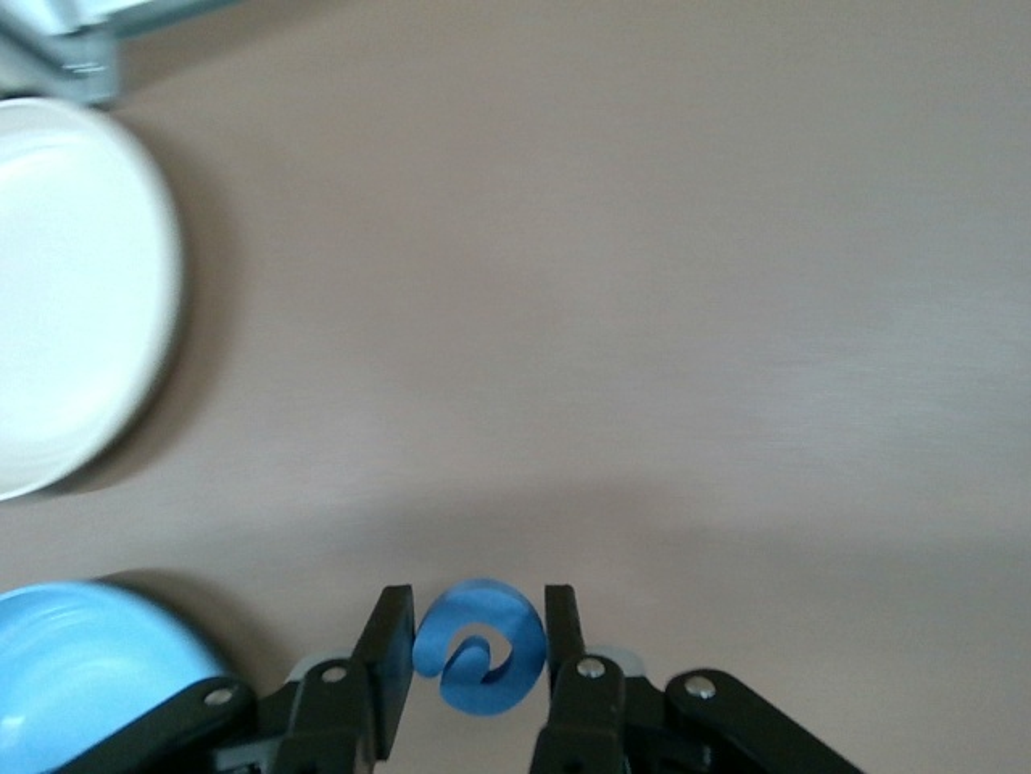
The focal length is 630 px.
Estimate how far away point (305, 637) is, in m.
0.265
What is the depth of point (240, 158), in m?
0.296
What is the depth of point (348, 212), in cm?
28.2
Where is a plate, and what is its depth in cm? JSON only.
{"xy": [91, 257], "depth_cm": 30.3}
